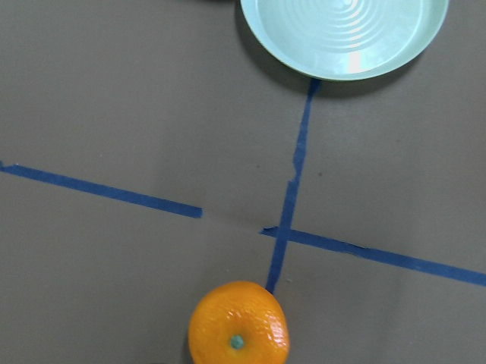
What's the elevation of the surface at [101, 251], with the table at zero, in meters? 0.000m.
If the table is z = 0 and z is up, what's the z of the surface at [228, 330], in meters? 0.055m.
